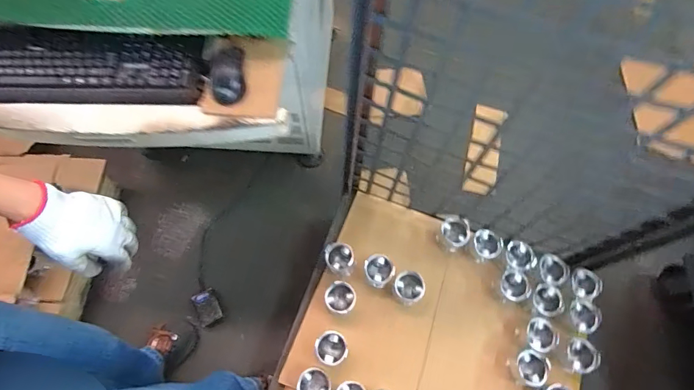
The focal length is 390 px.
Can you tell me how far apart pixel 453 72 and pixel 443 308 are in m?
0.67

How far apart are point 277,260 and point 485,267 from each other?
2.259 ft

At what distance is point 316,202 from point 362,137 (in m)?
0.56

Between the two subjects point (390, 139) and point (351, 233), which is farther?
point (351, 233)

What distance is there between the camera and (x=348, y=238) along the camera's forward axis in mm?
1113

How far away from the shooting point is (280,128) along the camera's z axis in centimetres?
69.0

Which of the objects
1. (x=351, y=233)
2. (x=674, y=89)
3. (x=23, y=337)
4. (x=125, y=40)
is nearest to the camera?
(x=674, y=89)

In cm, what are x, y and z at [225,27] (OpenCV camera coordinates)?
(-21.3, -29.5, 67.9)

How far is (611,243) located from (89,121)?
1.15 metres

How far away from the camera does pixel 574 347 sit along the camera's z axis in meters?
0.97

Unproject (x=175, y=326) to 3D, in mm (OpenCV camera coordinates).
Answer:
(-526, 403, 1181)

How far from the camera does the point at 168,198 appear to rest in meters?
1.36

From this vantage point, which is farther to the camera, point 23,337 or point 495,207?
point 495,207

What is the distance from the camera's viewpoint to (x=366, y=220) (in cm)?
112.5

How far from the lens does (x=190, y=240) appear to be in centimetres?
133.6

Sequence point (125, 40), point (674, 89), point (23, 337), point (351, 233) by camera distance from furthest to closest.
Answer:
point (351, 233)
point (125, 40)
point (23, 337)
point (674, 89)

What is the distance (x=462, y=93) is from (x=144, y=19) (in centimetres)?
56.6

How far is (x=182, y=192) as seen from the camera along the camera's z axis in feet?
4.49

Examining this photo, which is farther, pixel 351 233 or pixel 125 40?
pixel 351 233

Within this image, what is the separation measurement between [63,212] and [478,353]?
0.94 m

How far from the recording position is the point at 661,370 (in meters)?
1.12

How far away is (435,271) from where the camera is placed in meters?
1.09

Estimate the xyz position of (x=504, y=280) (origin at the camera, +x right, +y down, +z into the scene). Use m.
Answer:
(0.421, 0.229, 1.030)
